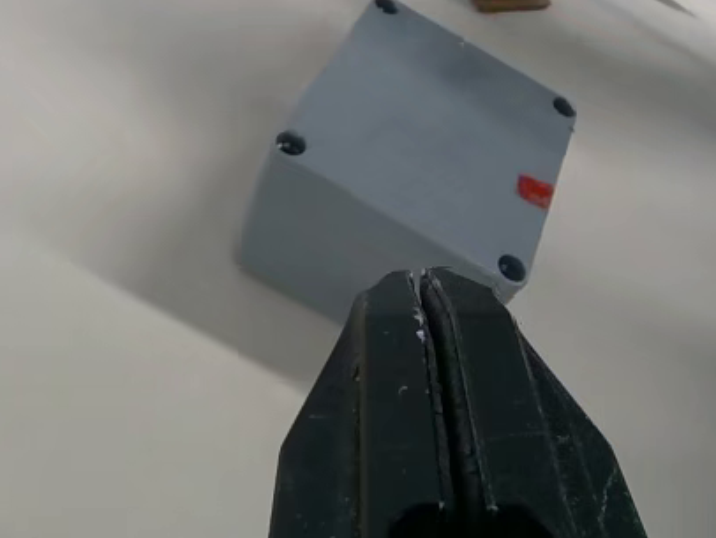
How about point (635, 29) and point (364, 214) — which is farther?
point (635, 29)

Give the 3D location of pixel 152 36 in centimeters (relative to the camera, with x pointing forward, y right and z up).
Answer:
(23.7, -7.2, 8.2)

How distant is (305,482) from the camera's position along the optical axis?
0.203 ft

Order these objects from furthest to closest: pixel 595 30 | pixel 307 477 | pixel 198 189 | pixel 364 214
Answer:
pixel 595 30 > pixel 198 189 > pixel 364 214 > pixel 307 477

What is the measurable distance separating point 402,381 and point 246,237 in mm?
131

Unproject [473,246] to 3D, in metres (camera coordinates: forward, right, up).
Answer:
(0.173, 0.029, 0.006)

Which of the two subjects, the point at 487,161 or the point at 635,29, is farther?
the point at 635,29

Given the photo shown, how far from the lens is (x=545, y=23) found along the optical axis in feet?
1.08

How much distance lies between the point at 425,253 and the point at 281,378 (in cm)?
5.4

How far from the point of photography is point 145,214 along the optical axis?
0.20 metres

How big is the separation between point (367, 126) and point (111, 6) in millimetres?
119

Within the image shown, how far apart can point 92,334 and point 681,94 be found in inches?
11.76

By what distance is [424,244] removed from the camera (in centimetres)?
17.2

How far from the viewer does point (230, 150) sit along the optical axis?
0.734ft

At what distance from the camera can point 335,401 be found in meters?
0.07

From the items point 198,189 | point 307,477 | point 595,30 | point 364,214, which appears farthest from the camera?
point 595,30

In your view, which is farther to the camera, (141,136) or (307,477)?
(141,136)

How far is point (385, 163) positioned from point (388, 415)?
12.1 cm

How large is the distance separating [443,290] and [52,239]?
142 mm

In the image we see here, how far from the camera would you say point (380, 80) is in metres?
0.19

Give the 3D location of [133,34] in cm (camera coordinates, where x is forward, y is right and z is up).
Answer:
(23.4, -7.8, 8.1)

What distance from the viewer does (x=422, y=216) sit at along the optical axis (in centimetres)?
17.3

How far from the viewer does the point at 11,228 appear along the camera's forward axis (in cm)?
18.5
